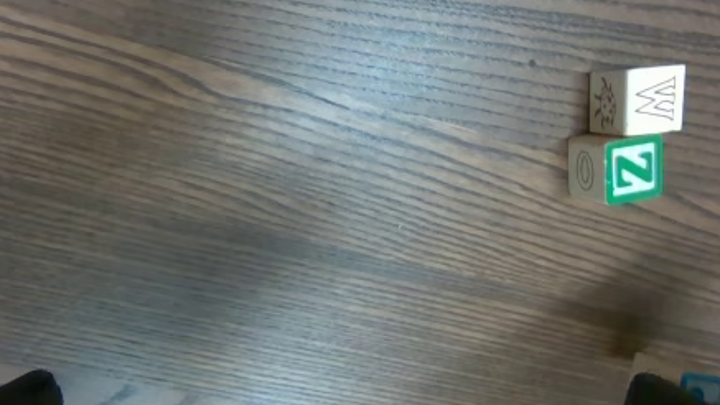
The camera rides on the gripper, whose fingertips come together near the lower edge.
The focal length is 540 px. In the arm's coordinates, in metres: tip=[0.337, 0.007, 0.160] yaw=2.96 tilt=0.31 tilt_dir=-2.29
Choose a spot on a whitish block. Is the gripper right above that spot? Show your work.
Whitish block: at (636, 94)
Going straight down, the gripper lands at: (275, 217)
Error right in the picture ~ 0.163 m
Error up in the picture ~ 0.059 m
Picture right, in the arm's axes = (cos(yaw), sin(yaw)) = (cos(2.96), sin(2.96)) = (-0.984, 0.181)
Picture up, in the arm's axes = (-sin(yaw), cos(yaw)) = (-0.181, -0.984)
Move = error right * picture right + error up * picture up = 0.163 * (-0.984, 0.181) + 0.059 * (-0.181, -0.984) = (-0.171, -0.029) m
Target = tip + move = (0.337, 0.007) + (-0.171, -0.029) = (0.166, -0.022) m
Distance to move = sqrt((-0.171)**2 + (-0.029)**2) = 0.173 m
Lined up (within 0.02 m)? 0.173 >= 0.02, so no
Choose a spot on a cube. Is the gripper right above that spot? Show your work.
Cube: at (615, 163)
Going straight down, the gripper lands at: (275, 217)
Error right in the picture ~ 0.156 m
Error up in the picture ~ 0.028 m
Picture right, in the arm's axes = (cos(yaw), sin(yaw)) = (cos(2.96), sin(2.96)) = (-0.984, 0.181)
Picture up, in the arm's axes = (-sin(yaw), cos(yaw)) = (-0.181, -0.984)
Move = error right * picture right + error up * picture up = 0.156 * (-0.984, 0.181) + 0.028 * (-0.181, -0.984) = (-0.159, 0.001) m
Target = tip + move = (0.337, 0.007) + (-0.159, 0.001) = (0.178, 0.008) m
Distance to move = sqrt((-0.159)**2 + 0.001**2) = 0.159 m
Lined up (within 0.02 m)? 0.159 >= 0.02, so no
